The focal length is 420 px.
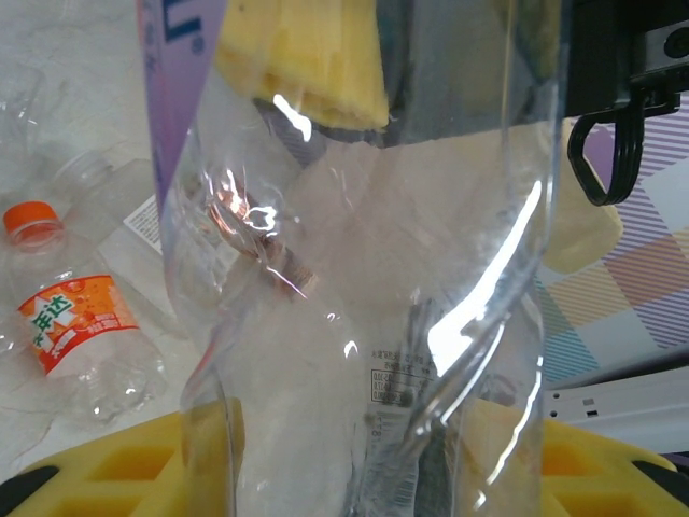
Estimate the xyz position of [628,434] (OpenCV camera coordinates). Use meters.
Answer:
(0.243, 0.147, 0.351)

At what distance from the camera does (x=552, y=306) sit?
0.655m

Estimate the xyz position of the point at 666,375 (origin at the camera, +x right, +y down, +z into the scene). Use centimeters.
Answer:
(28.7, 10.1, 36.5)

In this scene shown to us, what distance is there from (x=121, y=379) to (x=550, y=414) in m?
0.367

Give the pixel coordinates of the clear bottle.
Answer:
(355, 324)

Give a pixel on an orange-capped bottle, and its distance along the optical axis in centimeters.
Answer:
(71, 301), 24.9 centimeters

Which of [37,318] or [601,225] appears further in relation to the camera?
[601,225]

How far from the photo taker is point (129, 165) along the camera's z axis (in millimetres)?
386

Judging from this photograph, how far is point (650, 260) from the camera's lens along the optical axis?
0.575 m

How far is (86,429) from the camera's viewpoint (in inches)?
10.64

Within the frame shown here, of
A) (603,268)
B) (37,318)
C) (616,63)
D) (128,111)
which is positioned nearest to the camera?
(616,63)

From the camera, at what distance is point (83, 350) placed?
0.244 m

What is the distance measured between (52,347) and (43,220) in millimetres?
93

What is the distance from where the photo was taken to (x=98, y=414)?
276mm

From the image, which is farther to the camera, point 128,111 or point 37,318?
point 128,111

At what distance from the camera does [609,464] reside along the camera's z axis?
0.203 ft

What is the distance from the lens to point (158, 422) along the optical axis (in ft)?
0.251

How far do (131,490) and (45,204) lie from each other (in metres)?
0.299

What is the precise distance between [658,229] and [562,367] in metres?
0.275
